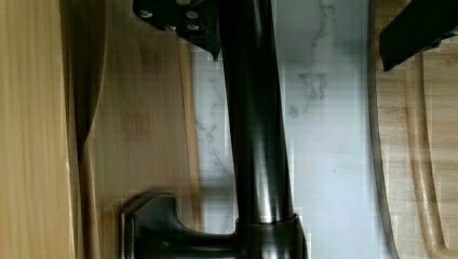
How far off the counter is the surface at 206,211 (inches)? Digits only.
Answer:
0.0
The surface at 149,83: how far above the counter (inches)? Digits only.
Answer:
2.7
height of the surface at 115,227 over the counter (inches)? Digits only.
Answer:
4.3
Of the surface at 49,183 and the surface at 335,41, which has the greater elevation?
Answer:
surface at 49,183
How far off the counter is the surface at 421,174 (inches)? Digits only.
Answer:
0.7
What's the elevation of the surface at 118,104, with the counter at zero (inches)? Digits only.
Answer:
3.9
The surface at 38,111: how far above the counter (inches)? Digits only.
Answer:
5.1
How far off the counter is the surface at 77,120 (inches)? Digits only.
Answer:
4.9
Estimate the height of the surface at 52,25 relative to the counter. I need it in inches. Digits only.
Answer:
5.2
